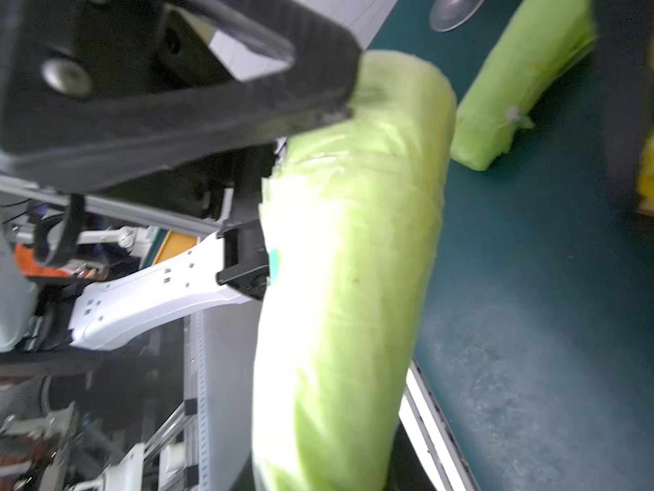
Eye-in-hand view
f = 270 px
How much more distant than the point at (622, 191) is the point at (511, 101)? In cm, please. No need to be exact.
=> 5
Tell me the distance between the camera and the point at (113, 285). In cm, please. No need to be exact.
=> 28
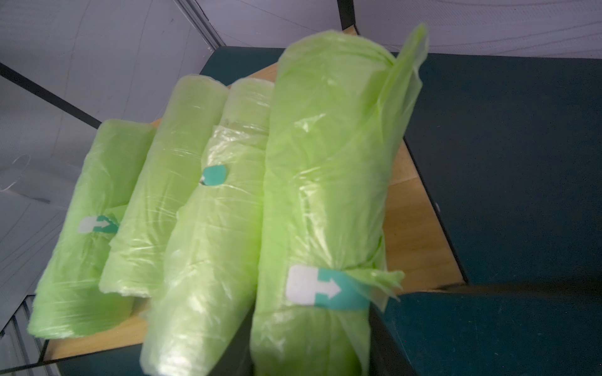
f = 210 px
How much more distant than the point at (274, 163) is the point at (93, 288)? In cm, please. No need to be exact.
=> 5
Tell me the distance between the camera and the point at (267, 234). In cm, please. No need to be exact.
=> 8
